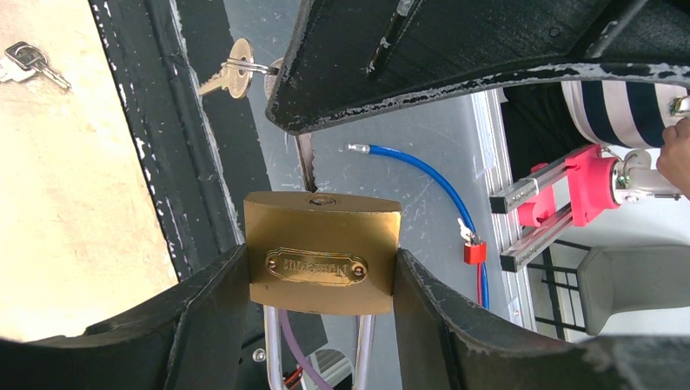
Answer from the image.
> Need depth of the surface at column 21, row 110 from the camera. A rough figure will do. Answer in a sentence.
The surface at column 21, row 110 sits about 27 cm away.
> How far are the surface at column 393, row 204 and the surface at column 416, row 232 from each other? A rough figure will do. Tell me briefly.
~40 cm
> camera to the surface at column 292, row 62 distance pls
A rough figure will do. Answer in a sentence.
The surface at column 292, row 62 sits about 10 cm away.
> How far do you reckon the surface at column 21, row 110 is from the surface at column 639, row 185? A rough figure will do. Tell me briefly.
Somewhere around 95 cm.
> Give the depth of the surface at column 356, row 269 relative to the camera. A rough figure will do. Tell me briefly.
14 cm from the camera.
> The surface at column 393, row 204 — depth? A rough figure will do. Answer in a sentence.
The depth is 14 cm.
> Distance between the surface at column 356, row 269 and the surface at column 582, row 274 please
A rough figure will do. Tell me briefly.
Best guess: 219 cm.
